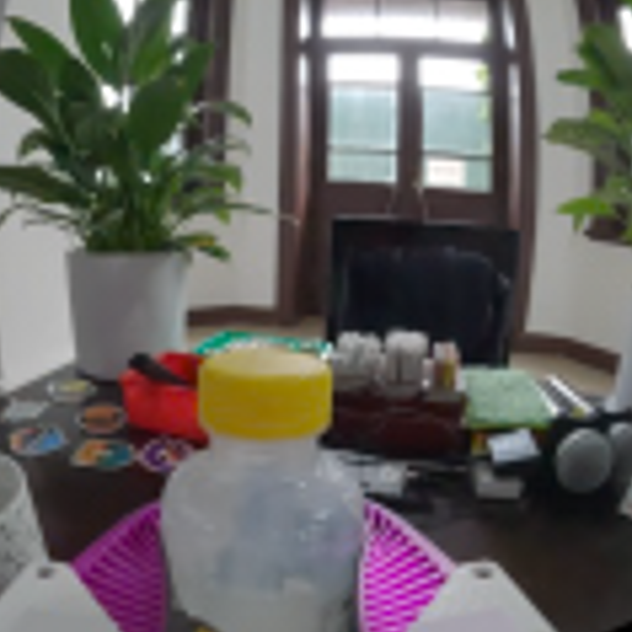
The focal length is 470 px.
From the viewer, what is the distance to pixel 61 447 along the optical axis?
0.372m

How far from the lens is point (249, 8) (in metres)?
3.784

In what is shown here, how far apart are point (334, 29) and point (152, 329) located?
14.311ft

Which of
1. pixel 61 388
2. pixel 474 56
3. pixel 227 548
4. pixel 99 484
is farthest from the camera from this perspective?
pixel 474 56

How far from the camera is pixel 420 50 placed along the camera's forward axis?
372.5 centimetres

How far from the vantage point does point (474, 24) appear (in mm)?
3463

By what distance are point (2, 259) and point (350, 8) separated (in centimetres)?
408.2

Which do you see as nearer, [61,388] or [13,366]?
[61,388]

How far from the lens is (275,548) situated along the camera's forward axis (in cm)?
9.6

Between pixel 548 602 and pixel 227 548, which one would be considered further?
pixel 548 602

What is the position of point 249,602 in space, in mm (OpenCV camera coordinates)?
(-14, 69, 96)

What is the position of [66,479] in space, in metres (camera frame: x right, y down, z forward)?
(-0.198, 0.134, 0.326)

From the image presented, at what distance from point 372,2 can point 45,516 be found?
15.356 feet

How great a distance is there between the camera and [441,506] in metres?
0.336

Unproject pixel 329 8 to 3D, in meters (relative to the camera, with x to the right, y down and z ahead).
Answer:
(0.221, -2.964, 3.828)

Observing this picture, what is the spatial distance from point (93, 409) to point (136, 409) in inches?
2.99

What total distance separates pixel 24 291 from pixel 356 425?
112.6 centimetres

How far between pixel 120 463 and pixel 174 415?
7.0 centimetres

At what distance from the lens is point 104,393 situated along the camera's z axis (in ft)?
1.633

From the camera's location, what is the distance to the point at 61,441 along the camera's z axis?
0.381 m

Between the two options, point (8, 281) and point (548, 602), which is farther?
point (8, 281)

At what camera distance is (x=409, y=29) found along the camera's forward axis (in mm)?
3688

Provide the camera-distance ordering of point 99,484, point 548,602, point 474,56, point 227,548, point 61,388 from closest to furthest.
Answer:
point 227,548
point 548,602
point 99,484
point 61,388
point 474,56
